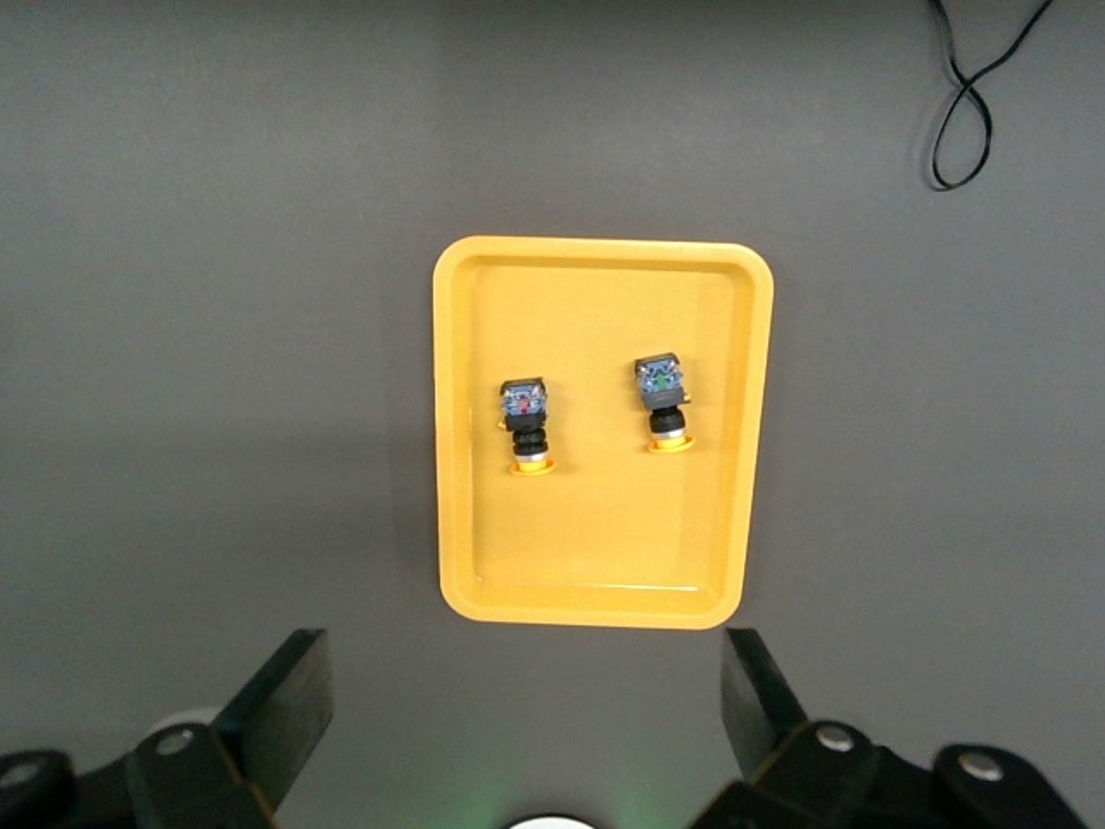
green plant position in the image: not in this picture
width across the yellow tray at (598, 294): 26.8 centimeters
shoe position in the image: not in the image
